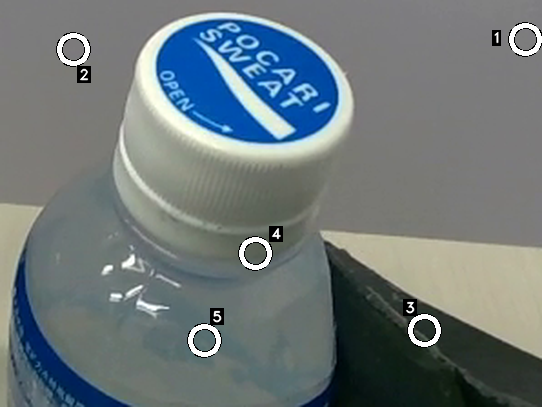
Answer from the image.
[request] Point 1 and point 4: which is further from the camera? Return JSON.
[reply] {"estimate": "point 1"}
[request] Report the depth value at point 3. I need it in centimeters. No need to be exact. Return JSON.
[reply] {"estimate_cm": 10}
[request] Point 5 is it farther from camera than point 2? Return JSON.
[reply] {"estimate": false}
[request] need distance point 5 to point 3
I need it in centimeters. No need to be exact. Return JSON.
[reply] {"estimate_cm": 3}
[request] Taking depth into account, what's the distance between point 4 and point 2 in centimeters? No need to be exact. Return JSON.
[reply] {"estimate_cm": 21}
